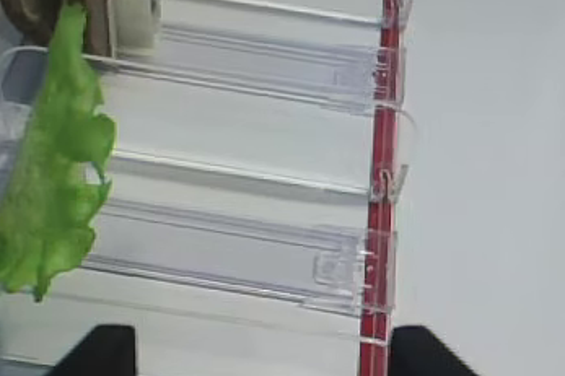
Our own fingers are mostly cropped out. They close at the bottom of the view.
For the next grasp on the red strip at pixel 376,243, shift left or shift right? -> right
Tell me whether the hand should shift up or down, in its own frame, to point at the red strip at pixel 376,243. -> down
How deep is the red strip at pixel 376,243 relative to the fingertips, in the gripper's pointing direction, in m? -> approximately 0.211 metres
